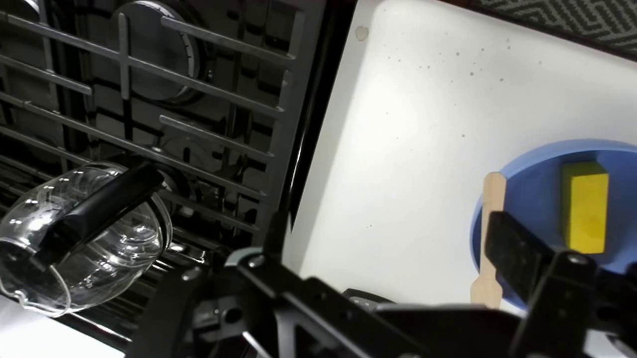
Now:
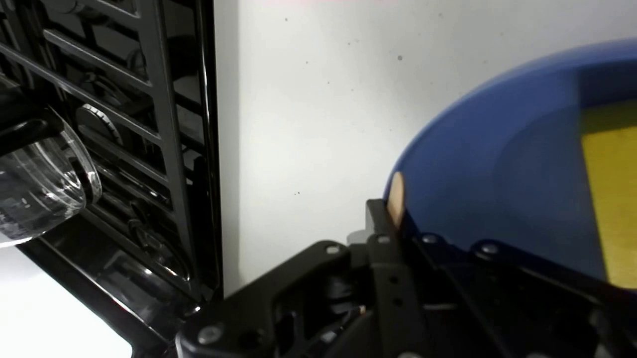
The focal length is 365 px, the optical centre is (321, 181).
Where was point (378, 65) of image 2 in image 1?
[448, 140]
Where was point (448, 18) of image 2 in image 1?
[494, 116]
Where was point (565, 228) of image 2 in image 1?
[557, 225]
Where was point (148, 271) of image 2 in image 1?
hidden
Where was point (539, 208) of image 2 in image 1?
[543, 215]
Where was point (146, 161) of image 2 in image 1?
[233, 214]
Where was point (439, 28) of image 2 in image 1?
[488, 121]
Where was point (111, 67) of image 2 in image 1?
[234, 143]
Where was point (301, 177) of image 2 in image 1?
[375, 214]
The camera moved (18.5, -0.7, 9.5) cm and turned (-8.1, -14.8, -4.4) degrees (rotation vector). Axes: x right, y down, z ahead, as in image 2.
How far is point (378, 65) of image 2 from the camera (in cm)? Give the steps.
In image 1: (448, 140)
Lens distortion: small
Without the rotation = (448, 140) rotated by (8.1, 14.8, 4.4) degrees = (578, 92)
Shift in x = 578 − 378 = 200 px
Pixels from centre = 578 − 321 = 257 px
Depth = (focal length × move right − pixels from centre × move ahead) / shift = (365 × 18.5 − 257 × 9.5) / 200 = (6752.5 − 2441.5) / 200 = 4311 / 200 = 21.6 cm
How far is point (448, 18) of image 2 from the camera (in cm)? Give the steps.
In image 1: (494, 116)
Lens distortion: small
Without the rotation = (494, 116) rotated by (8.1, 14.8, 4.4) degrees = (648, 64)
Shift in x = 648 − 448 = 200 px
Pixels from centre = 648 − 321 = 327 px
Depth = (focal length × move right − pixels from centre × move ahead) / shift = (365 × 18.5 − 327 × 9.5) / 200 = (6752.5 − 3106.5) / 200 = 3646 / 200 = 18.2 cm
